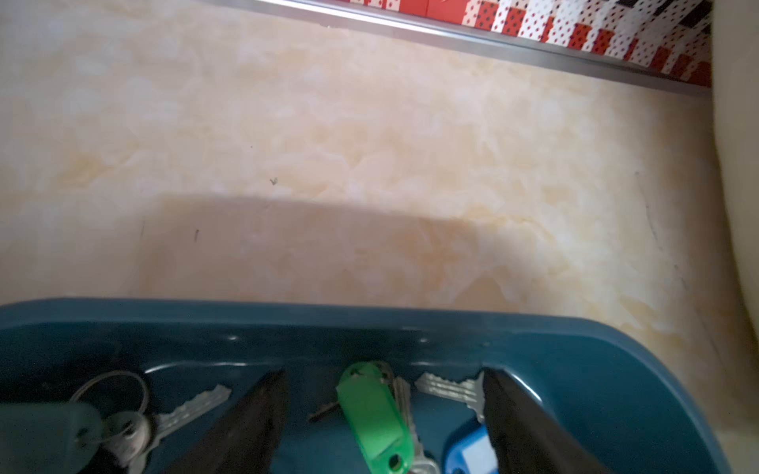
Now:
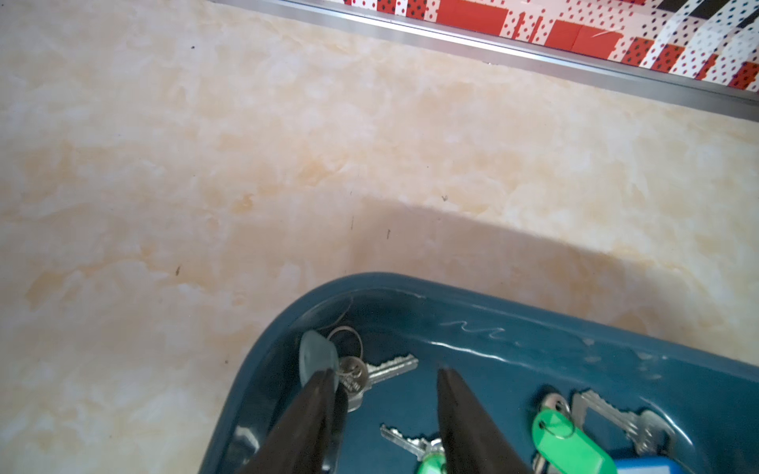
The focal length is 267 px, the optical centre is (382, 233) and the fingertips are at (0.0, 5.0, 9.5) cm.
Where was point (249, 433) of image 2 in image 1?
out of view
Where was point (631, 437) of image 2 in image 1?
[472, 407]
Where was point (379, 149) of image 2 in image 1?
[184, 132]
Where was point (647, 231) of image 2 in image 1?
[498, 188]
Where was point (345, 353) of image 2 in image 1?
[117, 408]
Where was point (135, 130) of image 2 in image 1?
out of view
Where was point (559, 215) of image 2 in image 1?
[408, 183]
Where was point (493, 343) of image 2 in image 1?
[322, 347]
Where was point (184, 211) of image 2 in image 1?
out of view
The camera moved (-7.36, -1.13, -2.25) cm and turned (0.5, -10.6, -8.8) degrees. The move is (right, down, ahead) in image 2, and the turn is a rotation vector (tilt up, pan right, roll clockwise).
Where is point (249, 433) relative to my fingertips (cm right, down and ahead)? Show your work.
Same point in image 1: out of view, so can't triangulate
Estimated depth ≈ 9.8 cm
Right of the camera ≈ -5.0 cm
Down from the camera ≈ 6.9 cm
Offset = (right, down, depth) − fingertips = (-5.0, 6.9, 9.8) − (0.0, 5.0, 9.5) = (-5.0, 1.9, 0.3) cm
Is that point where the fingertips would close? maybe
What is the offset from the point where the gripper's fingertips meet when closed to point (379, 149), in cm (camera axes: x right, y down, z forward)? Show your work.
Same point in image 1: (184, 132)
Lens distortion: small
Without the rotation = (184, 132) rotated by (-0.5, 10.6, 8.8) degrees = (267, 122)
Disparity in x = 267 − 379 = -112 px
Pixels from centre = 267 − 382 = -115 px
Depth = (focal length × move right − pixels from centre × move ahead) / disparity = (267 × (-7.36) − (-115) × (-2.25)) / (-112) = (-1965.12 − 258.75) / (-112) = -2223.87 / (-112) = 19.9 cm
Right of the camera ≈ -0.3 cm
Down from the camera ≈ -5.9 cm
Offset = (right, down, depth) − fingertips = (-0.3, -5.9, 19.9) − (0.0, 5.0, 9.5) = (-0.3, -10.9, 10.4) cm
Is that point where the fingertips would close? no
